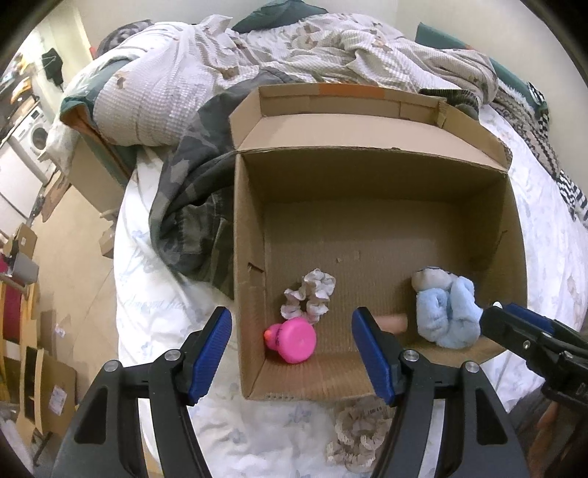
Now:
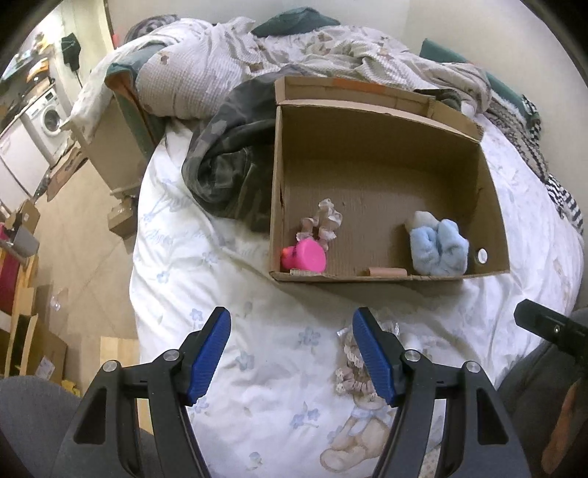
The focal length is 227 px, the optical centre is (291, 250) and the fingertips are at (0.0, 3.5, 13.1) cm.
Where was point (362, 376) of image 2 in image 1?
[353, 451]
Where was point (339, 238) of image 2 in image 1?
[332, 306]
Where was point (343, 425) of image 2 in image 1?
out of view
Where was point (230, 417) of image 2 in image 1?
out of view
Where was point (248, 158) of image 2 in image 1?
[216, 211]
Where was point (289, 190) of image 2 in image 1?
[270, 248]
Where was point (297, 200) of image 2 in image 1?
[280, 261]
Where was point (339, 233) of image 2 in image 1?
[331, 302]
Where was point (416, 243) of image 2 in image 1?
[423, 310]
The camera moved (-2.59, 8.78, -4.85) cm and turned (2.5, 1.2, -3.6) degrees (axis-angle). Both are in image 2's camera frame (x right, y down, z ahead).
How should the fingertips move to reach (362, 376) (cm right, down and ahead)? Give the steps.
In image 1: (353, 451)
Lens distortion: too large to triangulate
Depth ≈ 20.0 cm
Right of the camera ≈ 7.4 cm
Down from the camera ≈ 13.1 cm
Offset = (right, down, depth) − fingertips = (7.4, 13.1, 20.0) − (0.0, 3.5, 13.1) = (7.4, 9.6, 6.9) cm
Would closing now pinch that exact spot? no
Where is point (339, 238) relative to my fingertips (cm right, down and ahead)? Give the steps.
In image 1: (332, 306)
Lens distortion: small
Corrected for the turn = (332, 306) rotated by (-2.5, -1.2, 3.6) degrees = (324, 319)
Shift in y = 319 − 238 = 81 px
Pixels from centre = 319 − 250 = 69 px
Depth = (focal length × move down − pixels from centre × move ahead) ÷ shift = (227 × 8.78 − 69 × (-4.85)) ÷ 81 = (1993.06 − (-334.65)) ÷ 81 = 2327.71 ÷ 81 = 28.7 cm
Right of the camera = (x − centre x) × depth ÷ focal length = (339 − 291) × 28.7 ÷ 227 = 6.1 cm
Down from the camera = (y − centre y) × depth ÷ focal length = (238 − 250) × 28.7 ÷ 227 = -1.5 cm
Offset = (right, down, depth) − fingertips = (6.1, -1.5, 28.7) − (0.0, 3.5, 13.1) = (6.1, -5.0, 15.6) cm
Would closing now pinch that exact spot? no
